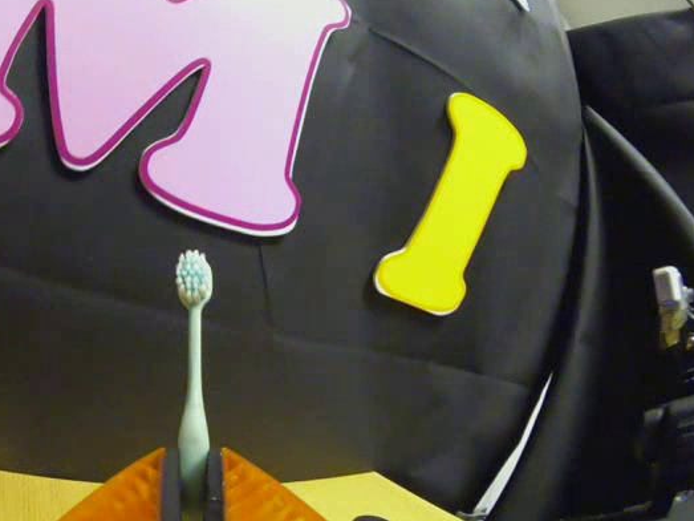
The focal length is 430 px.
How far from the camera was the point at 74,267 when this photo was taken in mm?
259

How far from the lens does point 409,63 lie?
457mm

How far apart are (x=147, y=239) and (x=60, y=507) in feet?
0.964

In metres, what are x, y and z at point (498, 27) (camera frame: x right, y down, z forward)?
(0.290, -0.414, 0.574)

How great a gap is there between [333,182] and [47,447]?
0.390m

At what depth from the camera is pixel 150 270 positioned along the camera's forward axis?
11.82 inches

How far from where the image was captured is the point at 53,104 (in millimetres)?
221

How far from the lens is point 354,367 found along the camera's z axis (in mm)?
472

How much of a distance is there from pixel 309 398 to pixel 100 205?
1.017ft

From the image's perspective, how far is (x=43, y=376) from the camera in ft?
0.838

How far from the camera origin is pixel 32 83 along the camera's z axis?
0.682 feet

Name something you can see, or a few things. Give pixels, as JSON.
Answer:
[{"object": "pale mint-green plastic toothbrush", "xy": [193, 376]}]

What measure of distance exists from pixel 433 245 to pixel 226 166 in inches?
11.39

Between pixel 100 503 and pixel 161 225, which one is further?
pixel 161 225

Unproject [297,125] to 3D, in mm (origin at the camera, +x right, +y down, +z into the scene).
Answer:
(-38, -138, 367)

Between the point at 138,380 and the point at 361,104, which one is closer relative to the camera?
the point at 138,380

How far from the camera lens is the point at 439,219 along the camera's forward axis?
1.709 ft

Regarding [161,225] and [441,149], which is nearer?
[161,225]
